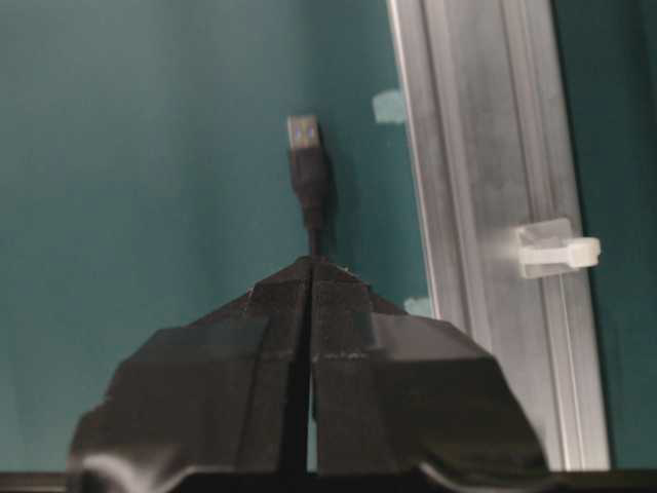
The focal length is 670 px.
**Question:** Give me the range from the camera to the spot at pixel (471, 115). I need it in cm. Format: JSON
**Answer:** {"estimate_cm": 25.9}

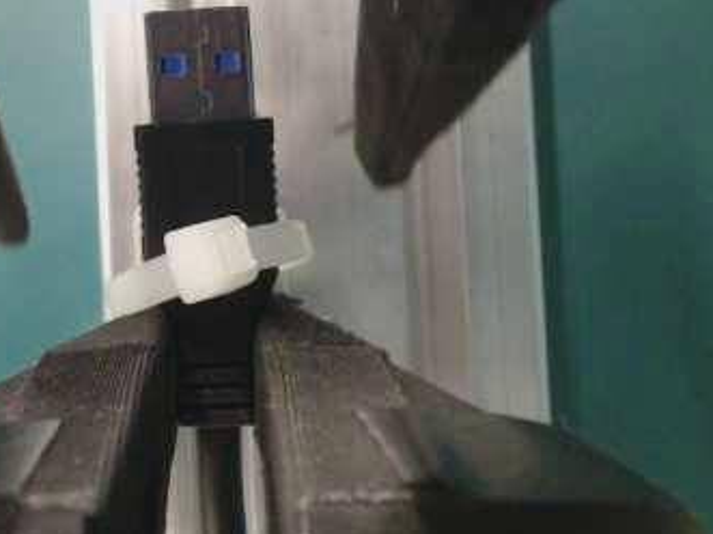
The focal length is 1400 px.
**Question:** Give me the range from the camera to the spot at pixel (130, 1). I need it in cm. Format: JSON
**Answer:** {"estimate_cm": 20.9}

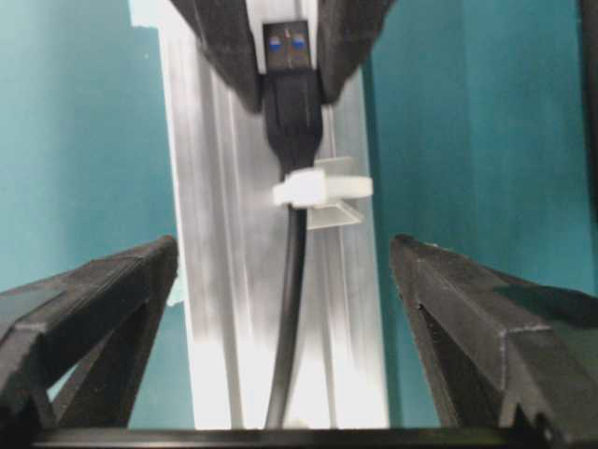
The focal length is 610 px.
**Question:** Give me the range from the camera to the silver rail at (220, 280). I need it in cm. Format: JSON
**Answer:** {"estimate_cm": 18.9}

